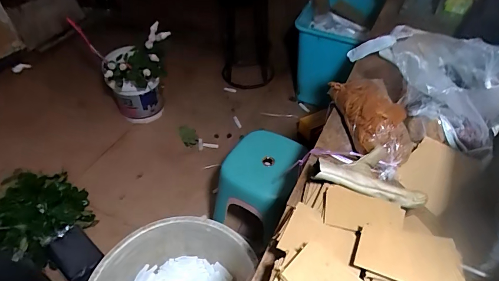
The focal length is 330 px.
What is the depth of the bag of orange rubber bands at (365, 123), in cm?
86.1
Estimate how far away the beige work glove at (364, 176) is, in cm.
69.8
